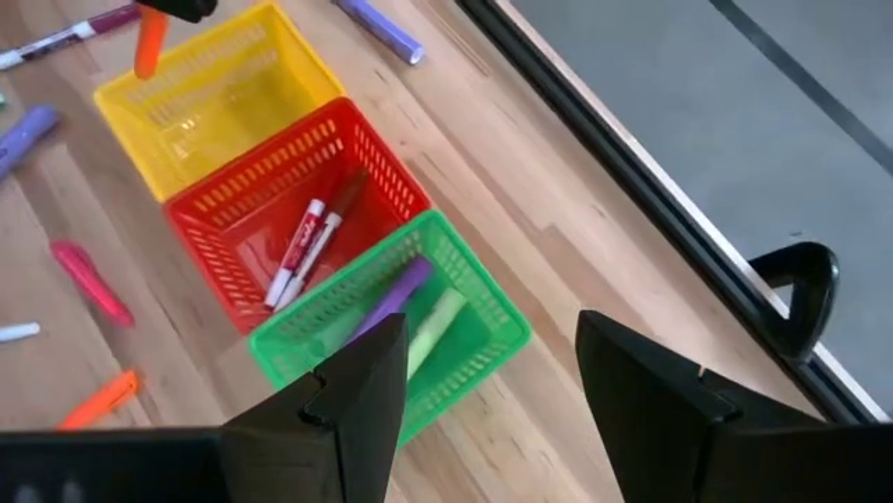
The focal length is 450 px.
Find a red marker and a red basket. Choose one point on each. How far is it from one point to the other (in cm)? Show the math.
Red marker: pixel (70, 253), depth: about 34.0 cm
Red basket: pixel (233, 215), depth: about 35.2 cm
Offset in the image plane: about 12.4 cm
Depth offset = 35.2 - 34.0 = 1.2 cm
Distance = sqrt(offset in the image plane^2 + depth offset^2) = sqrt(12.4^2 + 1.2^2) = 12.5 cm
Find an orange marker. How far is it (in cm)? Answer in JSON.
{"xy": [119, 390], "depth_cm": 31.9}
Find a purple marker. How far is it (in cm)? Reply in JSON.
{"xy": [94, 27], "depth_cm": 39.8}
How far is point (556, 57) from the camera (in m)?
0.425
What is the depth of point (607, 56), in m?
1.470
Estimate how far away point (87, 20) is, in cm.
39.6
